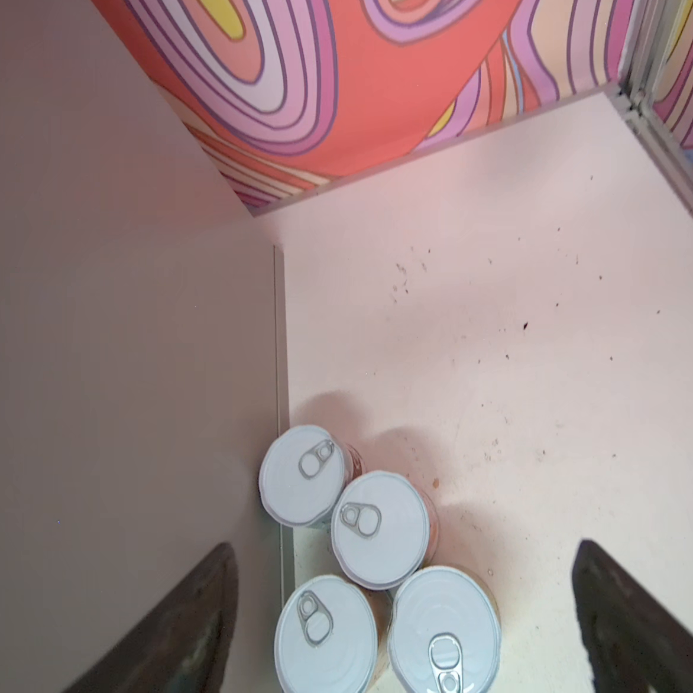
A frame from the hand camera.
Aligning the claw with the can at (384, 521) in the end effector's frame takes 8 mm to the left and 163 mm down.
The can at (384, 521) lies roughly 219 mm from the fingertips.
